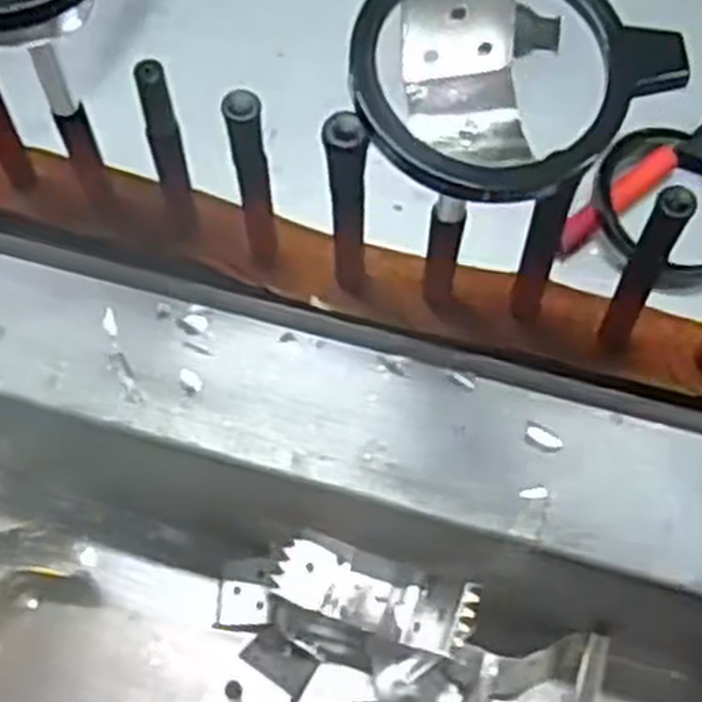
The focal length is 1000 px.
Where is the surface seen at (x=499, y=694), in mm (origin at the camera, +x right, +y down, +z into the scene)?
(95, 221, 632)

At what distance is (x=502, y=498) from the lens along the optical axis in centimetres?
53.6

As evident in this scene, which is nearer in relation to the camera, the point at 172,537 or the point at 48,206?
the point at 48,206

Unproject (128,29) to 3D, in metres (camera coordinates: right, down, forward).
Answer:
(-0.149, -0.215, 0.681)

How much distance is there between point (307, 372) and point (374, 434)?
5.2cm

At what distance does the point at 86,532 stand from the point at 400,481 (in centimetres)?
28.1

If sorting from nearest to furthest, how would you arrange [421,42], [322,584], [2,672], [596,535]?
1. [421,42]
2. [596,535]
3. [322,584]
4. [2,672]

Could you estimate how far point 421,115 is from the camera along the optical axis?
16.18 inches

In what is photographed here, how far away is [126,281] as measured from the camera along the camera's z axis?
0.603 m

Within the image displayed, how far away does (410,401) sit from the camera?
0.563 metres

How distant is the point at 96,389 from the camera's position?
0.571 m

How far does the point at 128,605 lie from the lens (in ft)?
2.265

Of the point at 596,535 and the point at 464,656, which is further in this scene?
the point at 464,656

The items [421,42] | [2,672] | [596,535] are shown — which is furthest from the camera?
[2,672]

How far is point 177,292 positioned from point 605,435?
262mm

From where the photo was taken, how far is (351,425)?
557 millimetres

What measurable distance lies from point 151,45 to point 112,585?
37.2 cm

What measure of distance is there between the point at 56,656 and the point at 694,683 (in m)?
0.434

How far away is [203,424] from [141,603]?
19.9 cm

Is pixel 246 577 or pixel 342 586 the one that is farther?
pixel 246 577

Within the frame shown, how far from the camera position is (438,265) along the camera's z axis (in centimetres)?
52.5

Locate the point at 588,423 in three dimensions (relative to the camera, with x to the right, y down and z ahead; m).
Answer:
(0.132, 0.041, 0.553)

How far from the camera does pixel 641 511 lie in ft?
1.745
